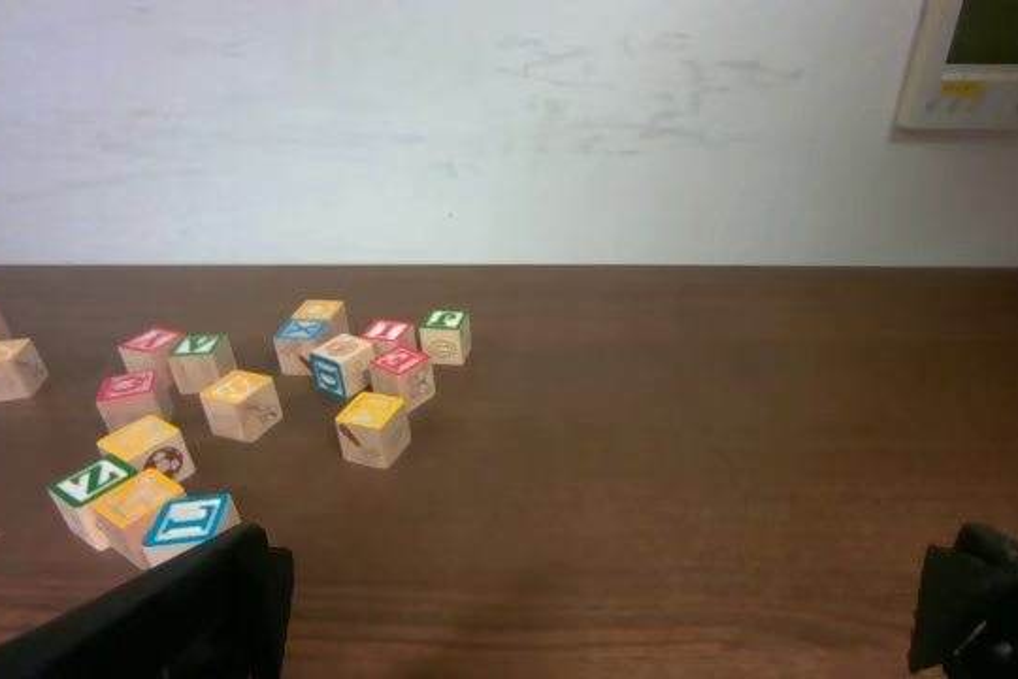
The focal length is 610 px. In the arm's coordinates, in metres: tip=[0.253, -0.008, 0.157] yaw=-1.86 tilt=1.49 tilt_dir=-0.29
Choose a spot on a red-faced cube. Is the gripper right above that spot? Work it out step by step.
Red-faced cube: at (132, 397)
Where the gripper would land: below the picture
Error right in the picture ≈ -0.267 m
Error up in the picture ≈ 0.235 m
Picture right, in the arm's axes = (cos(yaw), sin(yaw)) = (cos(-1.86), sin(-1.86)) = (-0.285, -0.958)
Picture up, in the arm's axes = (-sin(yaw), cos(yaw)) = (0.958, -0.285)
Move = error right · picture right + error up · picture up = -0.267 · (-0.285, -0.958) + 0.235 · (0.958, -0.285) = (0.301, 0.189) m
Goal = tip + move = (0.253, -0.008) + (0.301, 0.189) = (0.554, 0.181) m
Distance to move = √(0.301² + 0.189²) = 0.355 m
Lined up (within 0.02 m)? 0.355 ≥ 0.02, so no
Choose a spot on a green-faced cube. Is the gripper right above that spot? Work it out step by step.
Green-faced cube: at (74, 491)
Where the gripper would land: below the picture
Error right in the picture ≈ -0.246 m
Error up in the picture ≈ 0.155 m
Picture right, in the arm's axes = (cos(yaw), sin(yaw)) = (cos(-1.86), sin(-1.86)) = (-0.285, -0.958)
Picture up, in the arm's axes = (-sin(yaw), cos(yaw)) = (0.958, -0.285)
Move = error right · picture right + error up · picture up = -0.246 · (-0.285, -0.958) + 0.155 · (0.958, -0.285) = (0.219, 0.191) m
Goal = tip + move = (0.253, -0.008) + (0.219, 0.191) = (0.472, 0.183) m
Distance to move = √(0.219² + 0.191²) = 0.291 m
Lined up (within 0.02 m)? 0.291 ≥ 0.02, so no
